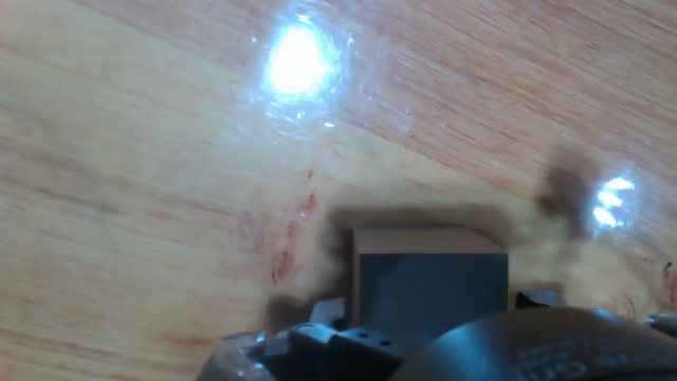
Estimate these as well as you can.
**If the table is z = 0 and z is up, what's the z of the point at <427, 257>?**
Its height is 7.7 cm.

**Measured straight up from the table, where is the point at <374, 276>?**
Its height is 7.6 cm.

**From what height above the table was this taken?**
It's 24.6 cm up.

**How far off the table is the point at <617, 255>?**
Its height is 0.0 cm.

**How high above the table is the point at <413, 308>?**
Its height is 7.7 cm.

